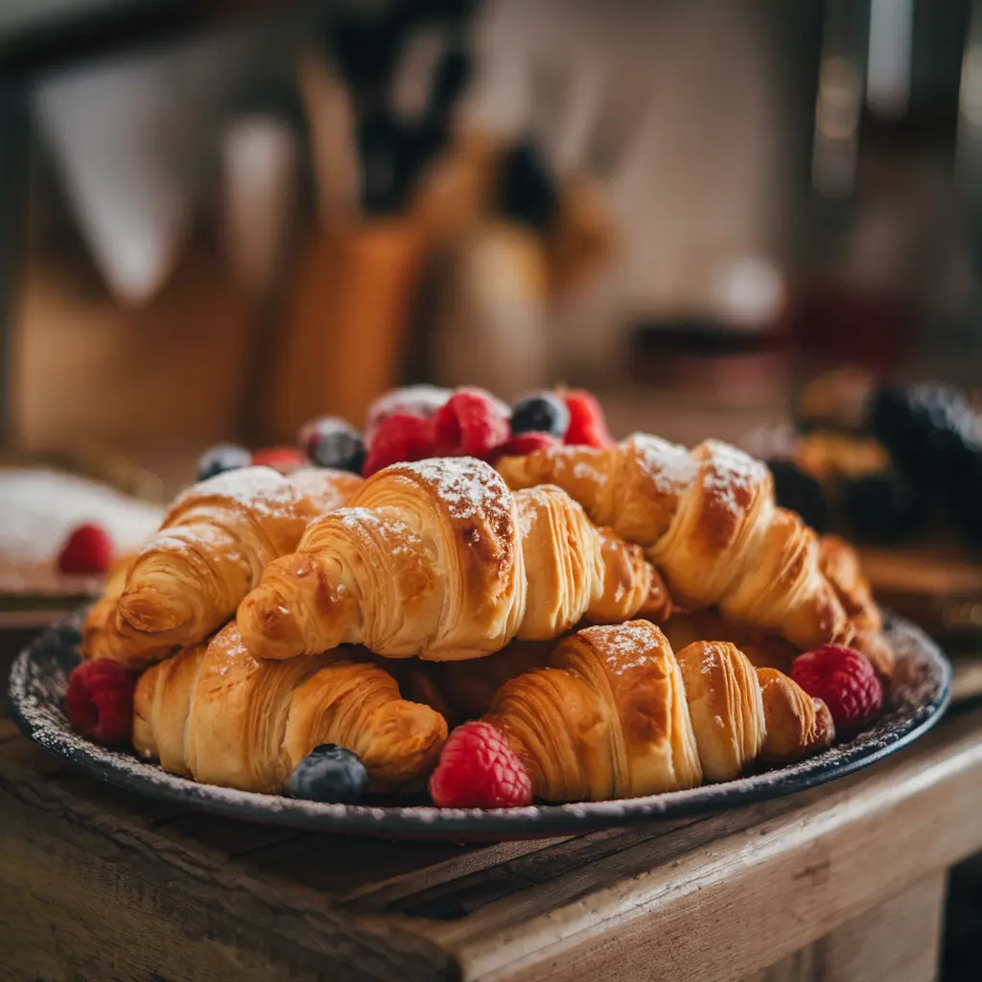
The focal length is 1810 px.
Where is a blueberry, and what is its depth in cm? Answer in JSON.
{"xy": [329, 776], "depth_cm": 49.2}
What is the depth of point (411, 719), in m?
0.50
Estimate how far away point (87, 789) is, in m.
0.55
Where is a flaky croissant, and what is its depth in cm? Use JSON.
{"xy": [447, 570], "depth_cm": 51.6}
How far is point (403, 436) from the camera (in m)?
0.59
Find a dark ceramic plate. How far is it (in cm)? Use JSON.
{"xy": [422, 820], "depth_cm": 46.6}
